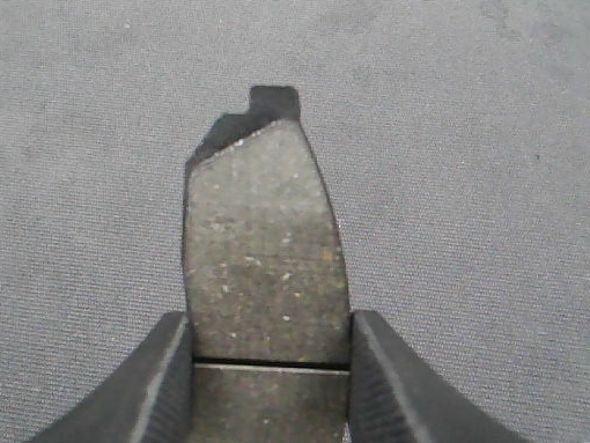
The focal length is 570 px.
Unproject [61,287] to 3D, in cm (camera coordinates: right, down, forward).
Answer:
(-13.6, 3.9, 33.1)

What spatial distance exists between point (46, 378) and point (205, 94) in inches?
8.19

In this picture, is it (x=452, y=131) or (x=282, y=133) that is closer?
(x=282, y=133)

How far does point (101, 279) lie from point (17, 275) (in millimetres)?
51

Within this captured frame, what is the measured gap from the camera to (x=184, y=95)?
1.298 ft

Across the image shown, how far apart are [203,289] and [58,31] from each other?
1.262ft

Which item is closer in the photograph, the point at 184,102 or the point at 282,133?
the point at 282,133

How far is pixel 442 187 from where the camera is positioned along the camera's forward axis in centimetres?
35.6

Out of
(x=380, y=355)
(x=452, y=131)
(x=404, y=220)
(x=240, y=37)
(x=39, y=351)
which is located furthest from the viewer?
(x=240, y=37)

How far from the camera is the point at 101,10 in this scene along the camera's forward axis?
43.6 centimetres

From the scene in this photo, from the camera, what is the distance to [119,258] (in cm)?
33.9

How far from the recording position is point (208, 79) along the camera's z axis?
1.318 ft

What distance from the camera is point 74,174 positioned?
368 mm

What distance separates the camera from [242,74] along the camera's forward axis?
15.88 inches

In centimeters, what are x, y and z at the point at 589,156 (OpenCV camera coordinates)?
(18.2, -4.0, 36.5)

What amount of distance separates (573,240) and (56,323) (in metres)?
0.299

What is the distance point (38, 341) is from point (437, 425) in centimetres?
29.2

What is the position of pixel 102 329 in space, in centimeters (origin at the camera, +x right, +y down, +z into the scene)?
(-10.8, 6.0, 31.9)

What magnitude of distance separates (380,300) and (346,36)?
0.202 metres

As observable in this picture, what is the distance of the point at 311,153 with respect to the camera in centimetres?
11.5

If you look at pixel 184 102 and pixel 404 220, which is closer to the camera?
pixel 404 220

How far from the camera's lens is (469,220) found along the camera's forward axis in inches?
13.61

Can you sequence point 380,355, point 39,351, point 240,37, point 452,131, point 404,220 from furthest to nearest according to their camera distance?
point 240,37, point 452,131, point 404,220, point 39,351, point 380,355
